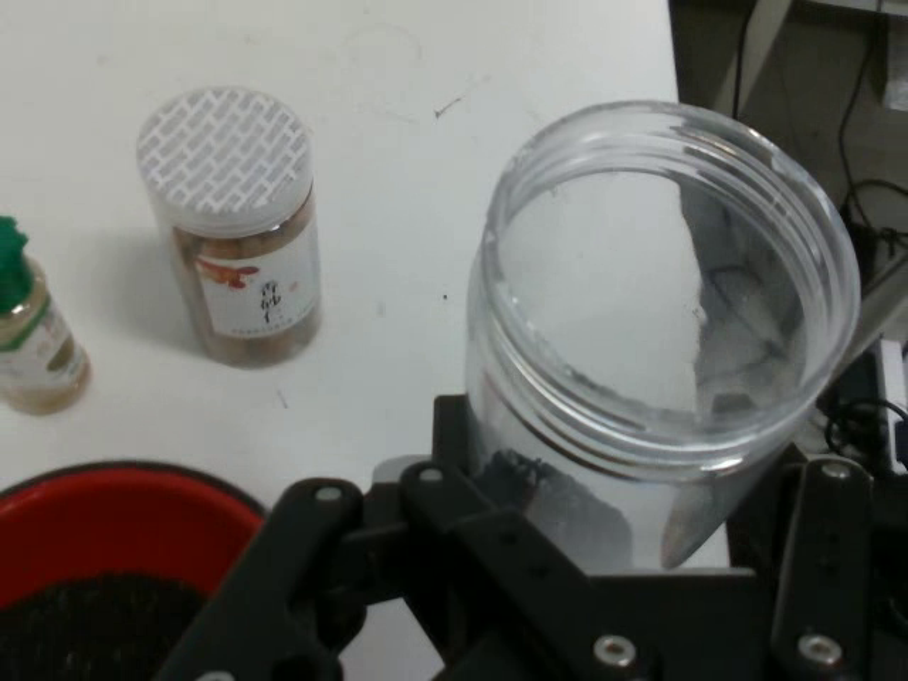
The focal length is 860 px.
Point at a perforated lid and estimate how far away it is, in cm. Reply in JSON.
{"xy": [224, 159], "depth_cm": 32.5}
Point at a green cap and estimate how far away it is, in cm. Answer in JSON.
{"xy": [17, 280], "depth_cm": 32.6}
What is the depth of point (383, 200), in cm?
47.2
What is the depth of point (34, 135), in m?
0.47
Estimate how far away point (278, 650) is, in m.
0.10
